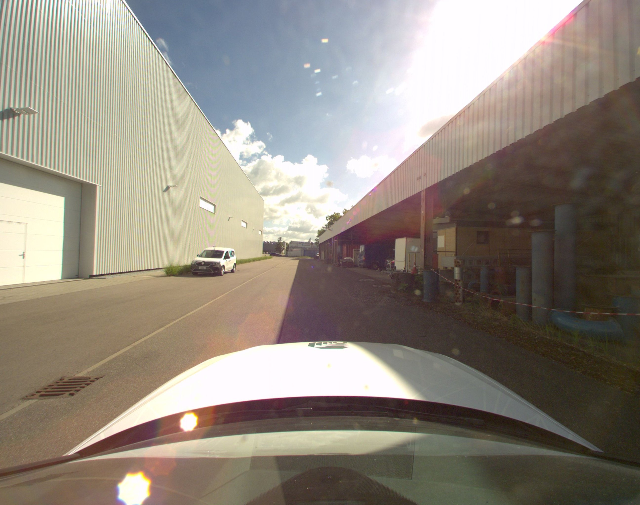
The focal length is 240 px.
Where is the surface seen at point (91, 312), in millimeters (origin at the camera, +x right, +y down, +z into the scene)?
(-5720, 1495, 5881)

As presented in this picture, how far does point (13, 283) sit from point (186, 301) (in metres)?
7.03

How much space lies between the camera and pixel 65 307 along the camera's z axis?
20.5ft

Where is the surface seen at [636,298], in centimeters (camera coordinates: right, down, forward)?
(581, 87, 446)

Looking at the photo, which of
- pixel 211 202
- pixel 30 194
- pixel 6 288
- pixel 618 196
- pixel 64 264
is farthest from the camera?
pixel 211 202

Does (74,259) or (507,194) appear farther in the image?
(507,194)

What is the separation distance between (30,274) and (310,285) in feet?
35.9

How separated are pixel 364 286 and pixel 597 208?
616 inches

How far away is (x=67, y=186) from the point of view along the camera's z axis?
34.8 feet

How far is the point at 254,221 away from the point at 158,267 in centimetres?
3391

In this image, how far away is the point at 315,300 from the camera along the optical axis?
7582 mm

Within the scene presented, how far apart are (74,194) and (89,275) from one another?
3728mm

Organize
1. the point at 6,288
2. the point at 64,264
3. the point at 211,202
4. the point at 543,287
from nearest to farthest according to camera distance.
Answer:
the point at 543,287, the point at 6,288, the point at 64,264, the point at 211,202

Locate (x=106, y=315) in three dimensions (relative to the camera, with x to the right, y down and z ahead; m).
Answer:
(-5.26, 1.53, 5.79)

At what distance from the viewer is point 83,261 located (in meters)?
11.3

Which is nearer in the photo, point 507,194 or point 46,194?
point 46,194

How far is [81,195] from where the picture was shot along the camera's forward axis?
1124 cm

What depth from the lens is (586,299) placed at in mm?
5028

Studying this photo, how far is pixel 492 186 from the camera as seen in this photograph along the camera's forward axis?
1273cm

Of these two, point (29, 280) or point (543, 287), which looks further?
point (29, 280)

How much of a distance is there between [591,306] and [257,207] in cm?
5253

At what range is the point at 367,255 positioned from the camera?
21680mm

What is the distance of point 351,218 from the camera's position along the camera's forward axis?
2190 cm
